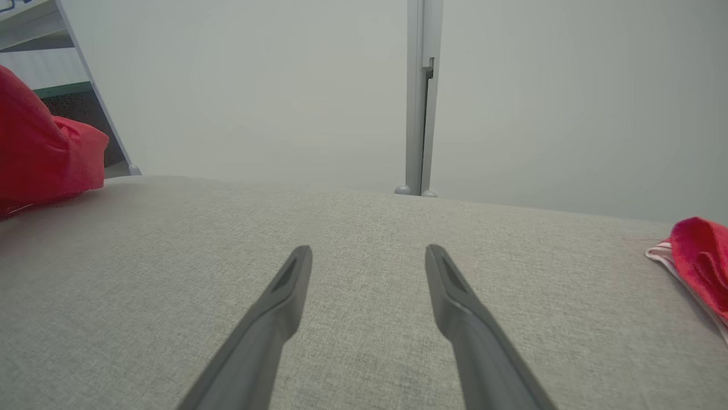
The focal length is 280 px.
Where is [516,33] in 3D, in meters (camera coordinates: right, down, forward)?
(0.253, -0.319, 0.449)

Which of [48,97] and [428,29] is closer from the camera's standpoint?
[428,29]

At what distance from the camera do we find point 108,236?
0.280 metres

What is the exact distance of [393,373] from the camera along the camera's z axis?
0.141m

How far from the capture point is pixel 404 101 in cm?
58.0

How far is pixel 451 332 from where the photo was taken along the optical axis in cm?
8.0

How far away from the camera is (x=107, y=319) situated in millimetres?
183

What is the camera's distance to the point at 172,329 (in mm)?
172

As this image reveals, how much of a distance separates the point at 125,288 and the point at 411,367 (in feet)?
0.704

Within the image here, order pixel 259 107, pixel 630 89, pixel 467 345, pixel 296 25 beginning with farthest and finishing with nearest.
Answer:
pixel 259 107
pixel 296 25
pixel 630 89
pixel 467 345

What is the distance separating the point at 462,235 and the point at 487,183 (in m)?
0.395

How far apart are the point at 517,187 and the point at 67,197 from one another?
768 mm

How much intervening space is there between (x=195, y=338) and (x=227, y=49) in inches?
28.20

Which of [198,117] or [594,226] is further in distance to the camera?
[198,117]

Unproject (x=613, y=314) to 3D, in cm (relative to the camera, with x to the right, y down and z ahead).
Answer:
(15.3, 5.3, 16.6)

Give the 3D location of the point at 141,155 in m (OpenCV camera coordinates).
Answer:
(-0.758, -0.250, 0.951)

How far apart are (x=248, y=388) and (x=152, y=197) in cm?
41.3

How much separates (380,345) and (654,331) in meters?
0.158

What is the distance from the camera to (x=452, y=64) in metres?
0.505

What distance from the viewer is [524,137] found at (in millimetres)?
523

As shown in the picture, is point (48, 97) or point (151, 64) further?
point (48, 97)

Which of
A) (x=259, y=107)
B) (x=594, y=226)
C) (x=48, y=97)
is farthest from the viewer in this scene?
(x=48, y=97)

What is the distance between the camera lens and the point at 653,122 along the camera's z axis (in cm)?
43.9
